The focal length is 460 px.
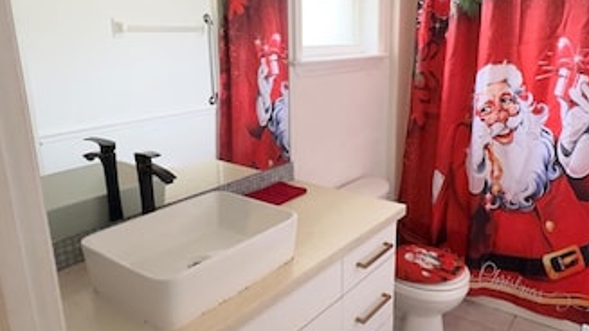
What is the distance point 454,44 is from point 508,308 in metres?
1.46

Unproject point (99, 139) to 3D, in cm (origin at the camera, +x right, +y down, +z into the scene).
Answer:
(-56, -8, 139)

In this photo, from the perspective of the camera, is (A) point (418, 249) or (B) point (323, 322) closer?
(B) point (323, 322)

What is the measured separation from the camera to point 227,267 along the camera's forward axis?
1.14 m

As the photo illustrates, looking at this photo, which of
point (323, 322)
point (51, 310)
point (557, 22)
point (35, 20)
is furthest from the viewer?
point (557, 22)

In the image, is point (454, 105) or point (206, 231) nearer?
point (206, 231)

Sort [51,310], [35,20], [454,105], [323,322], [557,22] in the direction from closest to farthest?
[51,310], [35,20], [323,322], [557,22], [454,105]

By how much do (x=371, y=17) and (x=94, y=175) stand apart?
1.56 metres

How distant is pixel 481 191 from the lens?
238 centimetres

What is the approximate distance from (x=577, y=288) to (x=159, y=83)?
7.07 feet

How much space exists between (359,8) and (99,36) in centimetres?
139

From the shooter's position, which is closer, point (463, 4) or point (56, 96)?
point (56, 96)

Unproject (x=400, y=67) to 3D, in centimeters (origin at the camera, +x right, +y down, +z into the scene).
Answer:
(62, -57, 260)

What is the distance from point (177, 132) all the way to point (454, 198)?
5.25 ft

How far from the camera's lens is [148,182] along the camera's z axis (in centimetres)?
148

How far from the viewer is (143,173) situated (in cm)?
148

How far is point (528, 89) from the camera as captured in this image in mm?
2136

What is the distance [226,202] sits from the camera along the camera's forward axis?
1.57m

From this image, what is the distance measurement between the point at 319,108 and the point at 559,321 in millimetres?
1652

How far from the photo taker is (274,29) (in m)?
1.78

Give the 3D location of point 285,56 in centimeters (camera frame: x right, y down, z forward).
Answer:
(-3, -43, 182)

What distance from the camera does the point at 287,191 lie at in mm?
1831

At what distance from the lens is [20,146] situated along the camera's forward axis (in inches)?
20.7
